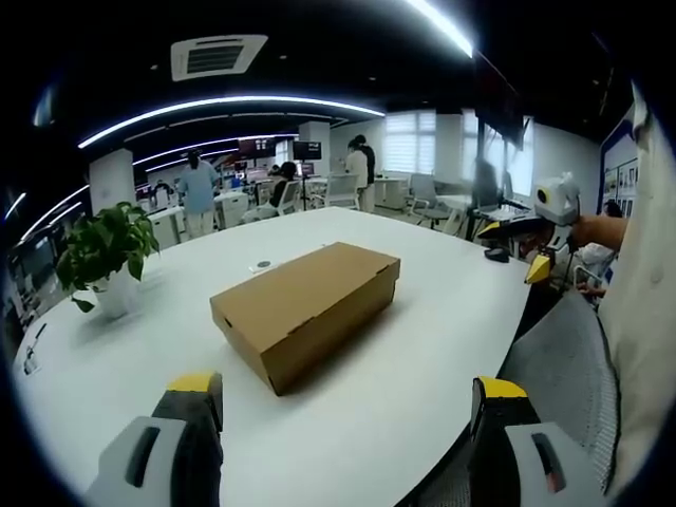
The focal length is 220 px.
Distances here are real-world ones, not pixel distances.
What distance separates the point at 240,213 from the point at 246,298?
2967 mm

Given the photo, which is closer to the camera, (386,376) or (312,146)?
(386,376)

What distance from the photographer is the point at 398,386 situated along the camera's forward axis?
0.875ft

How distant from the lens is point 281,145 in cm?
536.7

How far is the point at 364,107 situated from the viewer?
161.15 inches

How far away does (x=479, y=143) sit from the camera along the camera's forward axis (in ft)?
2.577

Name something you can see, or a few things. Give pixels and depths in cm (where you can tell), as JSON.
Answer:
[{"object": "shoe box", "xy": [306, 308], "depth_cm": 27.8}, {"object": "potted plant", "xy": [104, 251]}, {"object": "white counter", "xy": [423, 349], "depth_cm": 32.5}]

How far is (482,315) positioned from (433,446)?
293 millimetres

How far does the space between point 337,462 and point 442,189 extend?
15.791ft

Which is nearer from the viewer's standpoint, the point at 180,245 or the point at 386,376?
the point at 386,376

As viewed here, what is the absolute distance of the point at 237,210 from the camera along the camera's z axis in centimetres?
272.1

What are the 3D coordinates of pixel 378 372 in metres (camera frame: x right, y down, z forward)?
(0.042, 0.135, 0.290)

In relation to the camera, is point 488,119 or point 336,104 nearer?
point 488,119

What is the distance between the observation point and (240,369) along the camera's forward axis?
0.285m

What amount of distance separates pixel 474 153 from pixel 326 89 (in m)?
3.177

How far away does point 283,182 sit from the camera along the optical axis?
7.747 feet

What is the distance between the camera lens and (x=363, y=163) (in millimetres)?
2795

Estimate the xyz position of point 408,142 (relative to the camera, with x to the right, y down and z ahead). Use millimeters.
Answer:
(1367, -3066, 4307)
